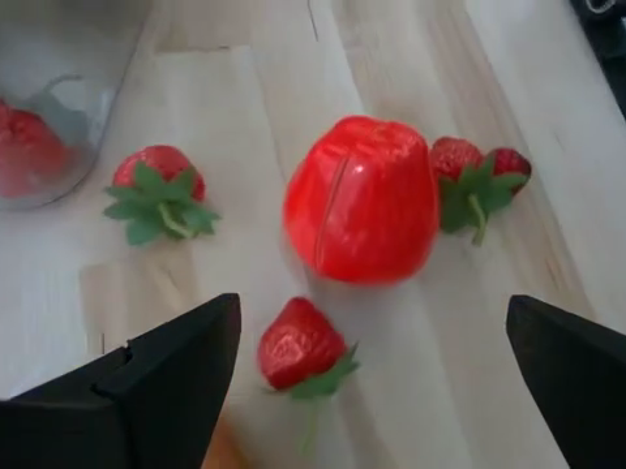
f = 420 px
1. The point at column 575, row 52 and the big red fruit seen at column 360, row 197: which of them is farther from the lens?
point at column 575, row 52
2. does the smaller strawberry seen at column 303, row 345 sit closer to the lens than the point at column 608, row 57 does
yes
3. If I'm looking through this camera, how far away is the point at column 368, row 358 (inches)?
6.8
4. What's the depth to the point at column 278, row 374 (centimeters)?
14.6
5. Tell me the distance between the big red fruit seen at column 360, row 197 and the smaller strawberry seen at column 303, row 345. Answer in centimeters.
5.5
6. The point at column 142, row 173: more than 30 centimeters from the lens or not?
no
